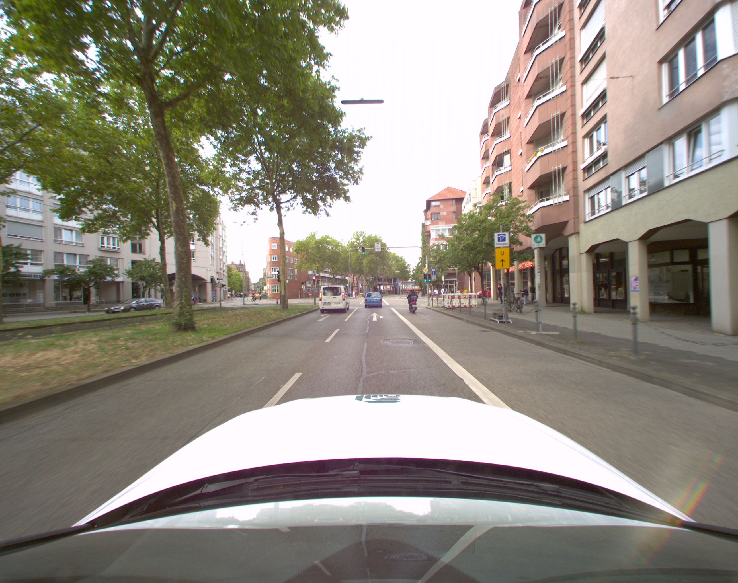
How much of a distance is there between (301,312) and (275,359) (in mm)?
12264

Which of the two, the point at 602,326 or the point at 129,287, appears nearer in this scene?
the point at 602,326

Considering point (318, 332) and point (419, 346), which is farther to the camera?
point (318, 332)

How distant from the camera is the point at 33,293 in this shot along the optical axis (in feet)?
98.4

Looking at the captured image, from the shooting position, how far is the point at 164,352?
6427mm

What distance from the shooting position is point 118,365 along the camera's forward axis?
207 inches

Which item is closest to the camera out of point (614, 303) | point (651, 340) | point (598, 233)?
point (651, 340)

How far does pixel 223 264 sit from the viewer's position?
67.9m

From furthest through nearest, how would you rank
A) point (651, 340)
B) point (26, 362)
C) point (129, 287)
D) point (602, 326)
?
point (129, 287) > point (602, 326) > point (651, 340) > point (26, 362)

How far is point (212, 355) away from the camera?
6837 millimetres

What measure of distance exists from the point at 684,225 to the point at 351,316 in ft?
48.0

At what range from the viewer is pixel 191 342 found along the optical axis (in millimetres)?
7475

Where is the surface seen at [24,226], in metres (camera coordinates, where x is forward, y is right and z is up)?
(27.78, -35.21, 6.30)

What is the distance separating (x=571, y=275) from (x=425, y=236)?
5646cm

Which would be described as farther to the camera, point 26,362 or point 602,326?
point 602,326

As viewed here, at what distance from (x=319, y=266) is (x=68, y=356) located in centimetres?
6177

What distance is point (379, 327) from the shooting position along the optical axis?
11.6 meters

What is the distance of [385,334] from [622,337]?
6674mm

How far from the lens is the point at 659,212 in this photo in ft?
31.1

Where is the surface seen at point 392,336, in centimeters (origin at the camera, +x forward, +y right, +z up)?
(918, 61, -154)

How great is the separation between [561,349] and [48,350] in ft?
40.2

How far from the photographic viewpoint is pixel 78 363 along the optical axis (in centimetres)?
545

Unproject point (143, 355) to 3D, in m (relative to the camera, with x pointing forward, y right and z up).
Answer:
(6.02, -5.03, -1.41)
